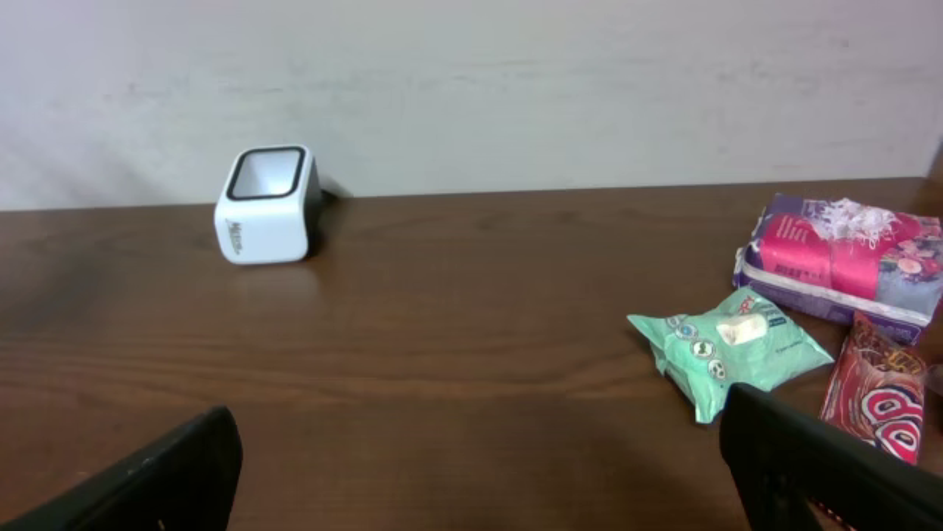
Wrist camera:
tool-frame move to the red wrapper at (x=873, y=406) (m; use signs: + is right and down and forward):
(0.240, 0.123, 0.150)
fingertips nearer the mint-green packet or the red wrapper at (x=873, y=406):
mint-green packet
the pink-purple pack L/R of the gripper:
right
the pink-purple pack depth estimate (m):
0.351
